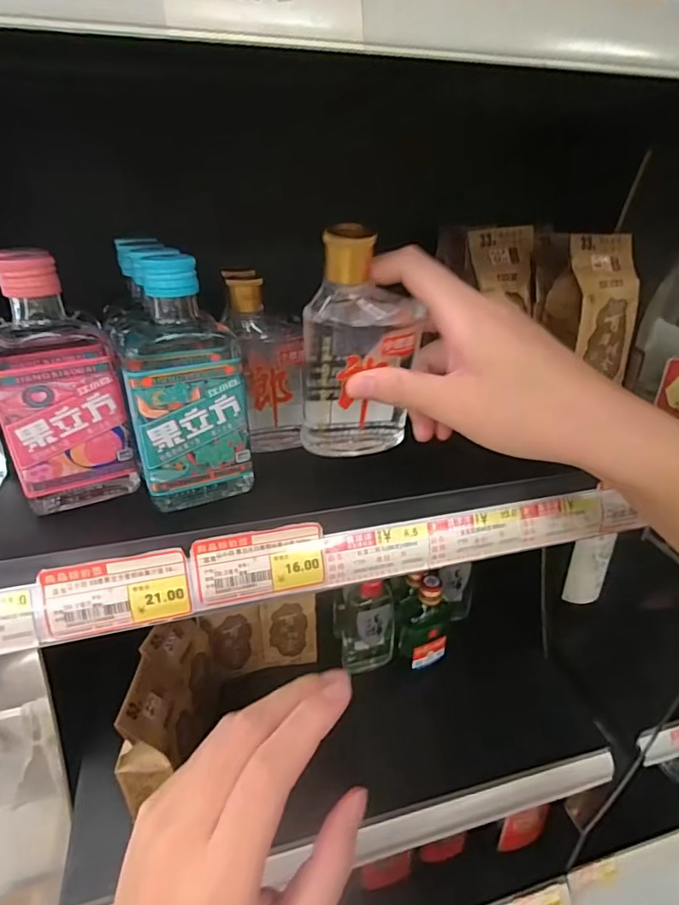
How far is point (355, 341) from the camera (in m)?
0.267
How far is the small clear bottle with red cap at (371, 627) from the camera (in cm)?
61.2
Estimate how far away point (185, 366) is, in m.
0.289
